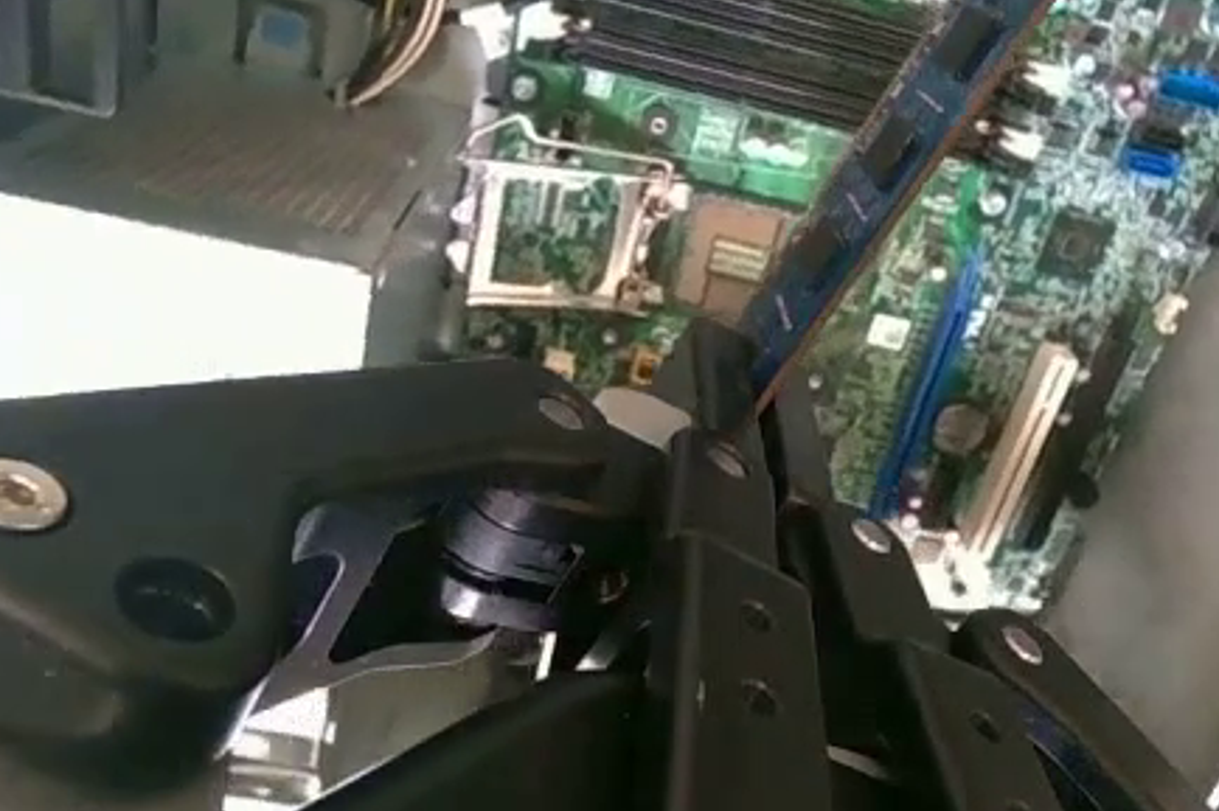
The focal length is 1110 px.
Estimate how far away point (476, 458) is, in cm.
9.8
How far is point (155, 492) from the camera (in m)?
0.076
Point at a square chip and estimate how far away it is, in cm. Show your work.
Location: (1074, 248)
Edges: (1064, 280), (1086, 214)
Apparent size = √((1086 - 1064)² + (280 - 214)²) = 70 px
Physical size ≈ 2.3 cm
Distance = focal length × physical size / apparent size = 1110 × 2.3 / 70 = 36.5 cm
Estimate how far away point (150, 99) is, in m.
0.296
